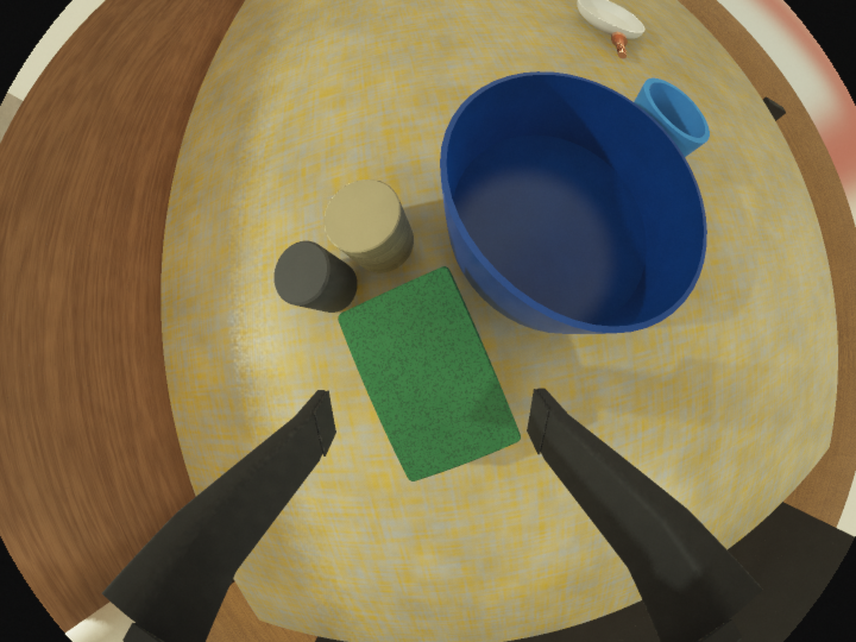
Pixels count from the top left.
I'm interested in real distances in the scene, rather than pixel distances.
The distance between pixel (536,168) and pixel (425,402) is 16.7 centimeters.
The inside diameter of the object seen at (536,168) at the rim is 14.3 centimeters.
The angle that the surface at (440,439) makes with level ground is 0°.
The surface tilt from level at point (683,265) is 89°.
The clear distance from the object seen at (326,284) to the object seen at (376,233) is 0.5 centimeters.
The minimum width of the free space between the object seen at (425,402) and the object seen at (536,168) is 0.8 centimeters.
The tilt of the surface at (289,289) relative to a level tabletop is 0°.
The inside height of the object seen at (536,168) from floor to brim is 6.1 centimeters.
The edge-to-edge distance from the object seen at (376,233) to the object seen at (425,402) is 1.9 centimeters.
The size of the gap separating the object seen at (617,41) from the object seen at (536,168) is 16.1 centimeters.
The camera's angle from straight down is 6°.
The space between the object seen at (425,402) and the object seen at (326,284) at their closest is 1.0 centimeters.
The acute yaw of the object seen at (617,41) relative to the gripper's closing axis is 73°.
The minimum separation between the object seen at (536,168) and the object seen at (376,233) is 2.1 centimeters.
